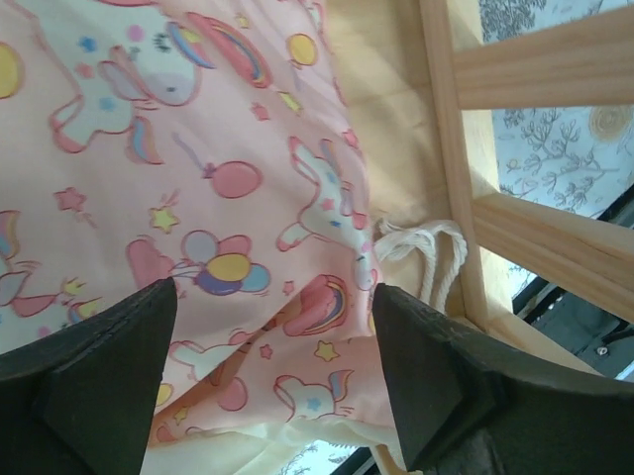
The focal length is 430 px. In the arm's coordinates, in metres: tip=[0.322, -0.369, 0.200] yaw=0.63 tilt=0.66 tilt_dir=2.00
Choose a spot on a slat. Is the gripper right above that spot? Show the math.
Slat: at (624, 267)
Going straight down, the gripper lands at: (269, 282)
Offset right in the image ≈ 0.109 m
Offset up in the image ≈ 0.015 m
Image right, in the arm's axes = (cos(yaw), sin(yaw)) = (cos(0.63), sin(0.63)) = (0.808, 0.589)
Image up, in the arm's axes = (-sin(yaw), cos(yaw)) = (-0.589, 0.808)
Move = offset right × image right + offset up × image up = 0.109 × (0.808, 0.589) + 0.015 × (-0.589, 0.808) = (0.079, 0.076) m
Goal = tip + move = (0.322, -0.369) + (0.079, 0.076) = (0.401, -0.293) m
Distance to move = √(0.079² + 0.076²) = 0.110 m
Lined up (within 0.02 m)? 0.110 ≥ 0.02, so no
